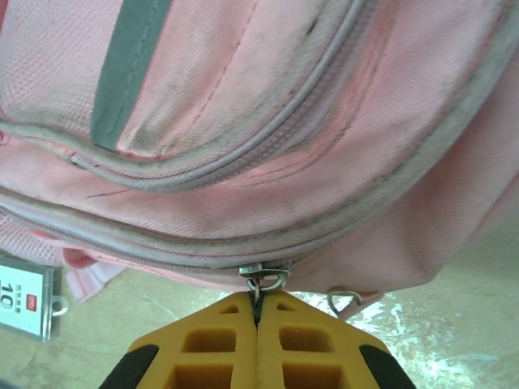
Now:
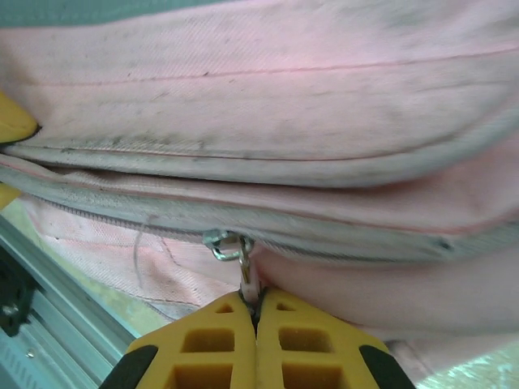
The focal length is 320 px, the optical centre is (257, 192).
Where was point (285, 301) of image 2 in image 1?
on the gripper
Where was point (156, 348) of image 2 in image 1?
on the gripper
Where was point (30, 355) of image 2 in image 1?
out of view
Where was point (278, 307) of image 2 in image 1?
on the gripper
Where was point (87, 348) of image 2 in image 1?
out of view
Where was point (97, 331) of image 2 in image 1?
out of view
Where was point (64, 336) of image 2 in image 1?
out of view
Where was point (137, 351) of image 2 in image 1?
on the gripper
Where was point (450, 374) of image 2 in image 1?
hidden
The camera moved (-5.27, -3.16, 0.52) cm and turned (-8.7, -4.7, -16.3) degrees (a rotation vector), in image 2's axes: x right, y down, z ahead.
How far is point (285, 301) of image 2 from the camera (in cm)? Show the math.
In image 1: it moves with the camera, so can't triangulate
Depth by eye ≈ 8.3 cm
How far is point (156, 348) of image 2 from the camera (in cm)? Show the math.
In image 1: it moves with the camera, so can't triangulate
Depth by eye ≈ 6.2 cm
